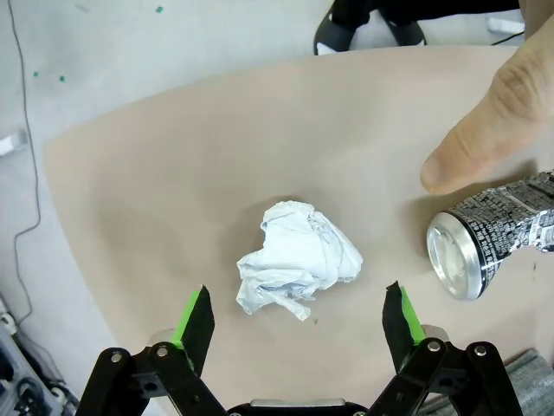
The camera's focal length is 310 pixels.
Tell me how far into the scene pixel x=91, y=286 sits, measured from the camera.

That's 16.1 centimeters.

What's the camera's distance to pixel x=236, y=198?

Somewhere near 15.5 centimeters.

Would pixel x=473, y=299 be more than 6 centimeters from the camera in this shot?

Yes.

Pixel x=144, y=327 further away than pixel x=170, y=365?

Yes.

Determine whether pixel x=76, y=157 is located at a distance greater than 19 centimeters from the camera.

No.

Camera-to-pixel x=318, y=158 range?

Roughly 15.3 centimeters.

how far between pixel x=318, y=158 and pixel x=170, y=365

11.3 centimeters or so.

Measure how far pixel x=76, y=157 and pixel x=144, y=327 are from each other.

Looks like 10.7 centimeters.

